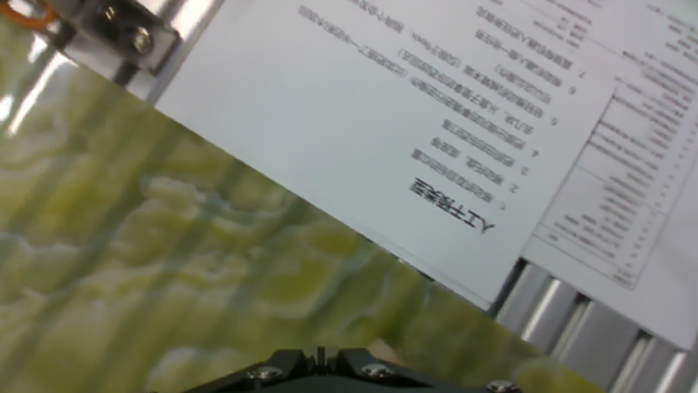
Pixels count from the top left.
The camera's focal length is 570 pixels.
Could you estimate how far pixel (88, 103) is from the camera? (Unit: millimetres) 303 millimetres
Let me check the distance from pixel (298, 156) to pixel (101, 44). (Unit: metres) 0.122 metres
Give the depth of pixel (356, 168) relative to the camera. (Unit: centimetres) 31.1 centimetres
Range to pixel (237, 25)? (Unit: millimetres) 315 millimetres
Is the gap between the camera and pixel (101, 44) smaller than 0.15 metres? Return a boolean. false
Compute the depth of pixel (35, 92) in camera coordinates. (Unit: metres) 0.302 metres
